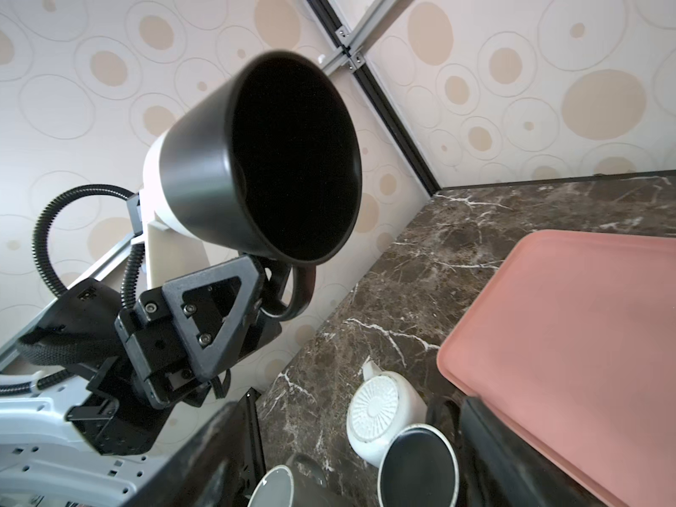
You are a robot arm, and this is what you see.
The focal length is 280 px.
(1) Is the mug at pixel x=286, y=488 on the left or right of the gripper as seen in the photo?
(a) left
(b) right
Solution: a
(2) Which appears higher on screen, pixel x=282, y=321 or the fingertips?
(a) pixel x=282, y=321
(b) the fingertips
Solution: a
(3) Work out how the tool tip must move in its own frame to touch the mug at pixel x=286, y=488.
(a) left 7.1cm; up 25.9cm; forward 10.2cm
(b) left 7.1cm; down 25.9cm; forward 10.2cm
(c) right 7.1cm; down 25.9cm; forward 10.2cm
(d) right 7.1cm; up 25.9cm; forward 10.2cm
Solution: b
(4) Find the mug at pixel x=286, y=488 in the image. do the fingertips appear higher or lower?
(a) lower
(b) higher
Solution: b
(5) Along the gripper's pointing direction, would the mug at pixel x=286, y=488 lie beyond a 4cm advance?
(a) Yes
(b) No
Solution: a
